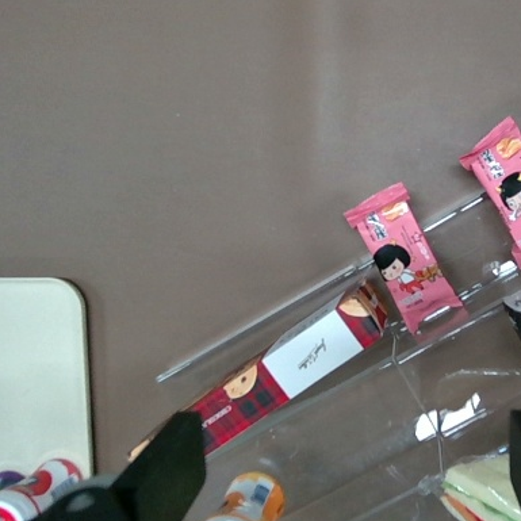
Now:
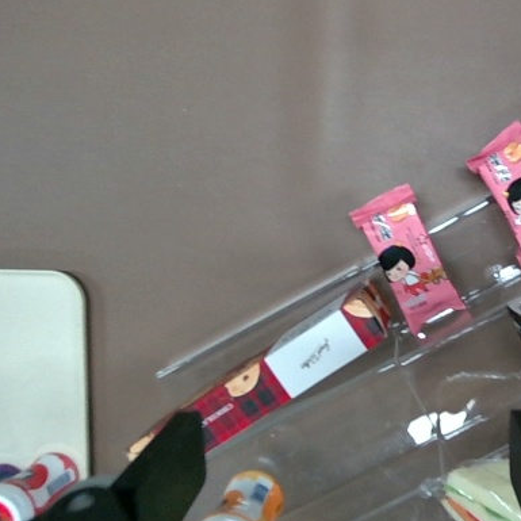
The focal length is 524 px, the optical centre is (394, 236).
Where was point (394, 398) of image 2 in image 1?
[394, 397]
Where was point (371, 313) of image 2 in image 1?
[367, 312]
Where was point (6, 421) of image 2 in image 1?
[9, 428]
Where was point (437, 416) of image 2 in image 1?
[436, 413]
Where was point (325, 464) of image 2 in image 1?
[327, 464]
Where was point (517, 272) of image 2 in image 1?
[513, 268]
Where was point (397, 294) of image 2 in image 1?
[393, 292]
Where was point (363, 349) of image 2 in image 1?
[359, 349]
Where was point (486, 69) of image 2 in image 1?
[477, 66]
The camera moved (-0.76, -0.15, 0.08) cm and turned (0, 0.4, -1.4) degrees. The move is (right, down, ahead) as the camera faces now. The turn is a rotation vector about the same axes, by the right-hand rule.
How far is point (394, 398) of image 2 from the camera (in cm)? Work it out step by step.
Match in image 1: (394, 397)
Lens distortion: small
Corrected for the turn = (394, 397) rotated by (0, -0.4, 1.4) degrees = (386, 397)
Parallax in x = 386 - 394 = -8 px, too small to triangulate
Depth by eye ~ 51.7 cm
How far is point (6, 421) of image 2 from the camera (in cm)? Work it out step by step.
Match in image 1: (9, 428)
Lens distortion: too large to triangulate
Depth by eye ~ 54.7 cm
